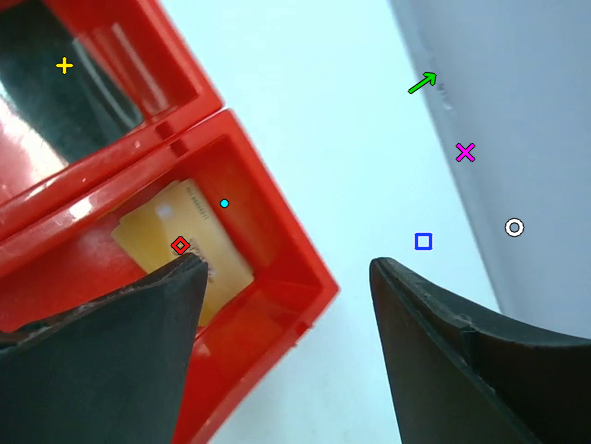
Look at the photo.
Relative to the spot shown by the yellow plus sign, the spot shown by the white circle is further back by 221 mm.
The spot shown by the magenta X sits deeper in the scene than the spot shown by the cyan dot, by 202 mm.
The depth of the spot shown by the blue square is 375 mm.
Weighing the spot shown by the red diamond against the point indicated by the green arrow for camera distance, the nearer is the spot shown by the red diamond.
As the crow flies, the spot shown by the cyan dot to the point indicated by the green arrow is 313 mm.
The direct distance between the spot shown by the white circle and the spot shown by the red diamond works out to 385 mm.
